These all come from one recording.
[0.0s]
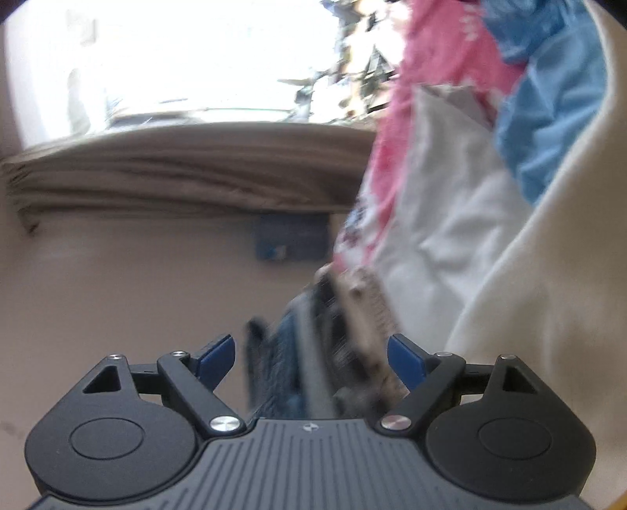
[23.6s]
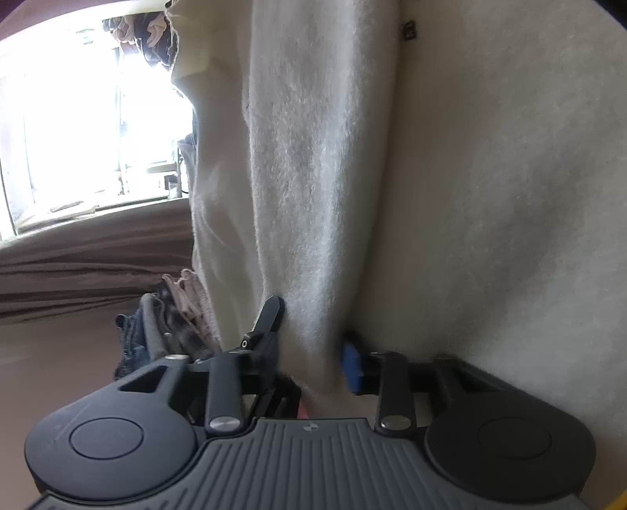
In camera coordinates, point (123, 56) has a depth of 73.2 in.
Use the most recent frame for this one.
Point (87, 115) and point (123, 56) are 27.6 in apart.
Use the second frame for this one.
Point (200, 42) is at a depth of 8.9 in.
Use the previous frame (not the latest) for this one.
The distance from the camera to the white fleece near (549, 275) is 5.2 in.
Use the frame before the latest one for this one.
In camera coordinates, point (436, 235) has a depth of 10.7 in.
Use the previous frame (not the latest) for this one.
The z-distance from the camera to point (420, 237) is 12.0 in.
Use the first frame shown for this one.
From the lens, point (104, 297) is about 52.1 in away.
